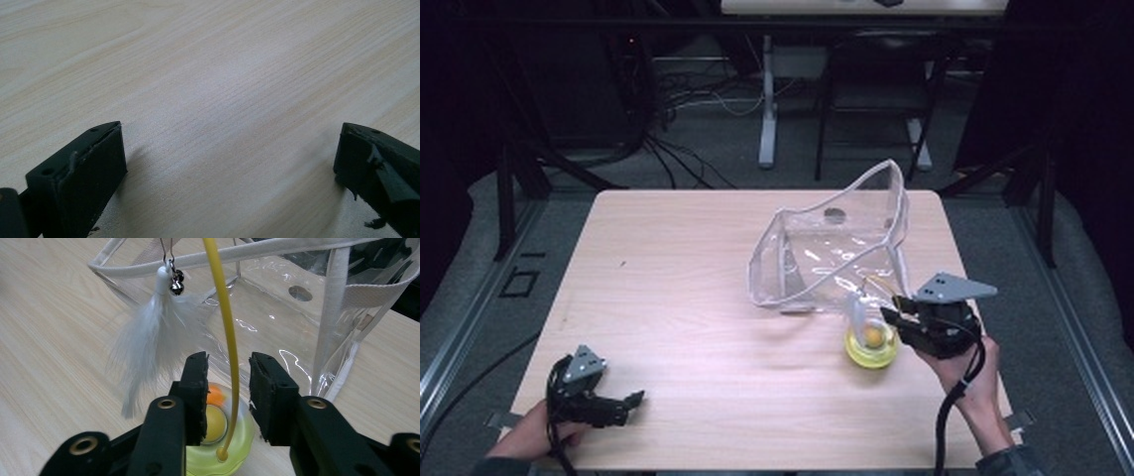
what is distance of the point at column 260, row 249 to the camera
14.1 centimetres
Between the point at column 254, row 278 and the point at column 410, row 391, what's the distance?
30.5 centimetres
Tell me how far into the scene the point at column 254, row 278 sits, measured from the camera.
42.2 centimetres
